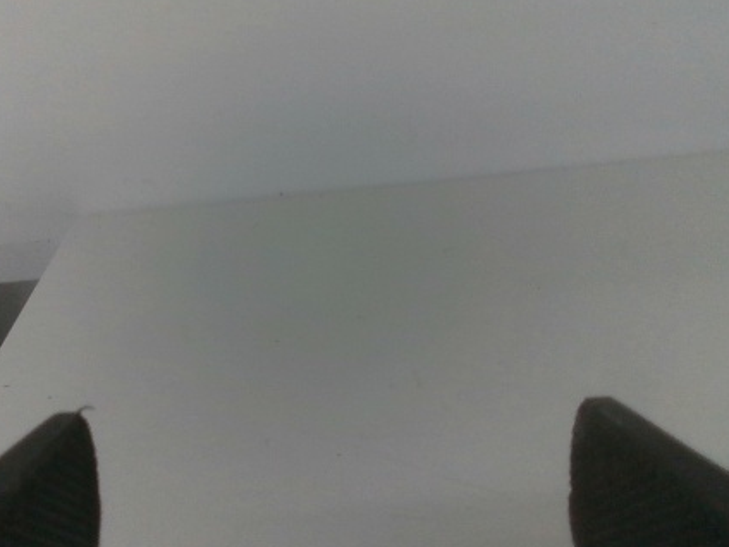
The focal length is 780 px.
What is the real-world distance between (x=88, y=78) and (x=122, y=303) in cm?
18.8

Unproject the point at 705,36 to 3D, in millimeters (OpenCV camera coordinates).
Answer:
(249, -174, 592)

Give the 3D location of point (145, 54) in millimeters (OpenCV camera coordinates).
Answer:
(-162, -162, 565)

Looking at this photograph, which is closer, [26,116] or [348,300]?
[348,300]

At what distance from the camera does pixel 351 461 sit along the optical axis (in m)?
0.361

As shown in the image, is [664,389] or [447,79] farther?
[447,79]

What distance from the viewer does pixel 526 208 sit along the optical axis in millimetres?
576

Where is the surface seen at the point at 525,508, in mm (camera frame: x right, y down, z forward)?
(67, 98, 334)

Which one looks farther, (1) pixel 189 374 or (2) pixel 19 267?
(2) pixel 19 267

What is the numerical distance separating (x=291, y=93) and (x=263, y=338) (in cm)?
22.1

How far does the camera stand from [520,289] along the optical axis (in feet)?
1.580

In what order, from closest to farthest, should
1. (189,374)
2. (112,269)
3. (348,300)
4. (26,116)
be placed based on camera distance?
(189,374), (348,300), (112,269), (26,116)

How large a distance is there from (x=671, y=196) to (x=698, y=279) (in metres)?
0.117

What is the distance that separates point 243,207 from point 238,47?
4.83 inches

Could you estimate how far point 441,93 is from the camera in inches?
23.54

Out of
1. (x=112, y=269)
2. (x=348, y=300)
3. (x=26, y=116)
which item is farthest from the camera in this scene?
(x=26, y=116)

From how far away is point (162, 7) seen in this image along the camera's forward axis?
1.804ft

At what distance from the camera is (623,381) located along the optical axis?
0.402 metres

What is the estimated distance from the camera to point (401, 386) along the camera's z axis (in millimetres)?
408

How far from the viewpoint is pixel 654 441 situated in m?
0.103

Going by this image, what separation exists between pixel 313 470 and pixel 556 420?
0.118 m

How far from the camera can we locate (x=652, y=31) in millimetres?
587

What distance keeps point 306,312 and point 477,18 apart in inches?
10.17
